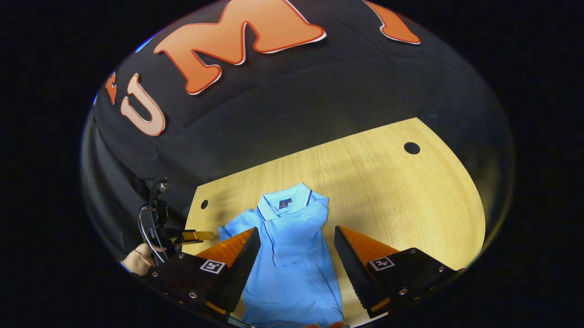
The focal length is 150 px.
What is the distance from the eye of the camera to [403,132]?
0.399m

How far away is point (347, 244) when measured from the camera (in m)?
0.099

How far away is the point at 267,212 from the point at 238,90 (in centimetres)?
38.4

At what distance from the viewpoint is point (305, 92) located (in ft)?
1.031

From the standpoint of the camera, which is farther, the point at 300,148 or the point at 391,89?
the point at 300,148

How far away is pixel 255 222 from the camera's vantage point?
400mm

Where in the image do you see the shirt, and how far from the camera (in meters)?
(292, 255), 0.276 meters

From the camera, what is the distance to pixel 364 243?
96mm

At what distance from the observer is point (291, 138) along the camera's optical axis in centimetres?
46.7

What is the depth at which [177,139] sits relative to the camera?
384mm

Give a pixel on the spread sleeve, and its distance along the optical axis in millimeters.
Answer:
[228,233], 410 millimeters

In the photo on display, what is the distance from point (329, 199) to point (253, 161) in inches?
13.30

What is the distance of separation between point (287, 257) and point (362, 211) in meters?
0.213

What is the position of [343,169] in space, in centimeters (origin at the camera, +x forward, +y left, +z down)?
(41.9, -15.2, 0.7)

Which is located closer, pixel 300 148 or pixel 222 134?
pixel 222 134

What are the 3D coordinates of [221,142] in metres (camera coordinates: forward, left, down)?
(0.439, 0.237, -0.094)

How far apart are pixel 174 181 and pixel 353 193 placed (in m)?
0.776

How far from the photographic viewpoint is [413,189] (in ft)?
0.892

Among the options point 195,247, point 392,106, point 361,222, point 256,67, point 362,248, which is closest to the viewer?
point 362,248
